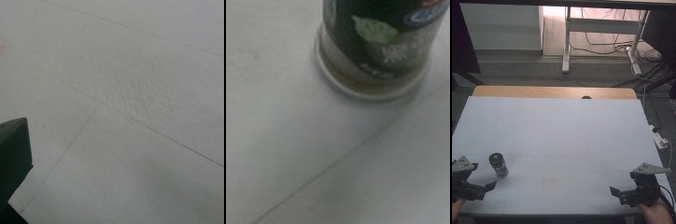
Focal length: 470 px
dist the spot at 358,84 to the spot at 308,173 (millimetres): 33
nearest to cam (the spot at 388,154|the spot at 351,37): spot at 351,37
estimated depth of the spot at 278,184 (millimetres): 152
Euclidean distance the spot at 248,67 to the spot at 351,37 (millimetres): 51
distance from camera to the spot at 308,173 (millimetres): 154
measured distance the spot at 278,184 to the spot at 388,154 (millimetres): 37
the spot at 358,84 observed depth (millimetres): 156
